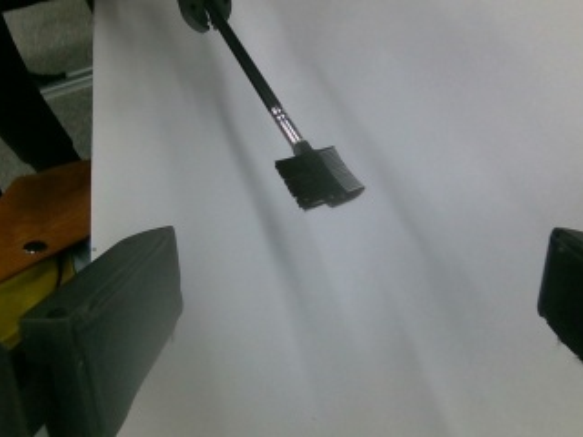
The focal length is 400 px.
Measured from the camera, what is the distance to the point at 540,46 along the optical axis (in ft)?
0.81

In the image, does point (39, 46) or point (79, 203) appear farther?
point (39, 46)

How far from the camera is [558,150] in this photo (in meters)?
0.21

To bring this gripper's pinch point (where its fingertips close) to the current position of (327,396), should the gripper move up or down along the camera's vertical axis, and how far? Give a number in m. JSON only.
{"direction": "down", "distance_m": 0.072}

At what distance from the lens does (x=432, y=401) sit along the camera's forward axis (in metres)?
0.17

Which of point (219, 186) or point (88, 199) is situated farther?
point (88, 199)

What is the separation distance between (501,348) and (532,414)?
28 mm

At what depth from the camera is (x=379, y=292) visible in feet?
0.64

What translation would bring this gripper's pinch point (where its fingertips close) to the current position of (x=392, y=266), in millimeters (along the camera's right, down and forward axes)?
(34, 16, 87)

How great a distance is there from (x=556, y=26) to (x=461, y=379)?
0.792 feet

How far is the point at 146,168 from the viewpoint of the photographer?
0.26 m

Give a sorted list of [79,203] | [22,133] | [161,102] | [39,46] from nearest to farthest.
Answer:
1. [161,102]
2. [79,203]
3. [22,133]
4. [39,46]

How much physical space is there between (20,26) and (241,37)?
1621 mm

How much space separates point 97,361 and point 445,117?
227 millimetres

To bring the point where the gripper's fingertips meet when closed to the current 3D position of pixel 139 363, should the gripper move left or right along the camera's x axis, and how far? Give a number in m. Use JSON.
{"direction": "left", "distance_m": 0.046}

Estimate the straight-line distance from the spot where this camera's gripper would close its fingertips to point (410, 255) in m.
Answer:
0.10

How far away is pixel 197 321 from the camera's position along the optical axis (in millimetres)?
204

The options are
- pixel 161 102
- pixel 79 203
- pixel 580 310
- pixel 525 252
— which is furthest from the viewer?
pixel 79 203

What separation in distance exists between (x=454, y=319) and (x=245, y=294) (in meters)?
0.10

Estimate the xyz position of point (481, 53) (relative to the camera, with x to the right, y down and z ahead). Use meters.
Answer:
(0.127, -0.110, 0.252)

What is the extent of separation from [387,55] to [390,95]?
0.04m

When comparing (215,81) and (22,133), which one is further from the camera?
(22,133)

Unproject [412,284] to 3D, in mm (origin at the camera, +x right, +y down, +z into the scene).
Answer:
(61, 33, 193)

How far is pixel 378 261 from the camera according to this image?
7.93 inches

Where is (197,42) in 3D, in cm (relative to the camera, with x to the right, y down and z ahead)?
(-7.0, -13.2, 30.1)

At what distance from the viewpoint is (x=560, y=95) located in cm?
22.7

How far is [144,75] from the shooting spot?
11.57 inches
